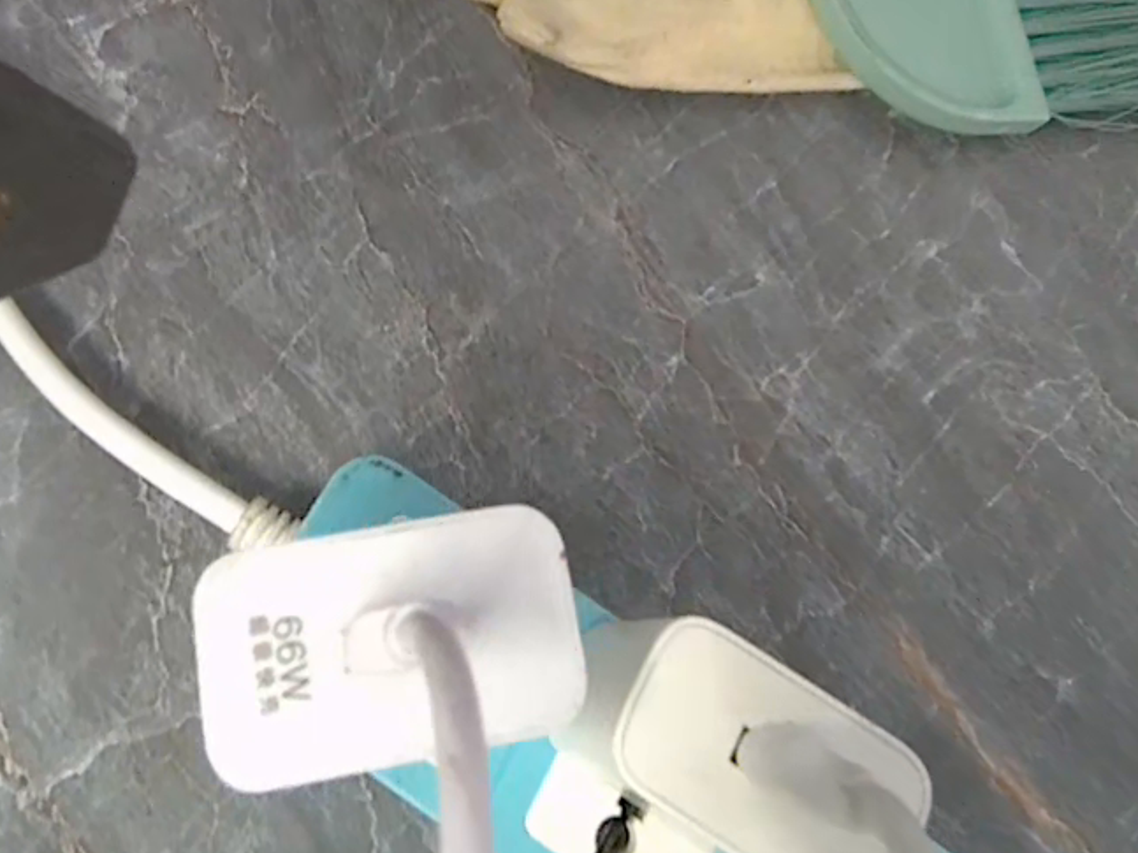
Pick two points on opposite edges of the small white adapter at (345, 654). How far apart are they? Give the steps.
Real span: about 4.2 cm
Opposite edges: (202, 681), (575, 612)
Span in the image = sqrt((575 - 202)^2 + (681 - 612)^2) = 379 px
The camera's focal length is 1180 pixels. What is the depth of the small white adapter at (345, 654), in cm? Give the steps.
Distance from the camera = focal length * real span / span in the image = 1180 * 4.2 / 379 = 13.1 cm
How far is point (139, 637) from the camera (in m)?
0.249
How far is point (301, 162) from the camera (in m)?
0.283
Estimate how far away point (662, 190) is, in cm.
29.1
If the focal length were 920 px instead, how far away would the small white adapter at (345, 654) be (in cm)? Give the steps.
Distance from the camera = focal length * real span / span in the image = 920 * 4.2 / 379 = 10.2 cm
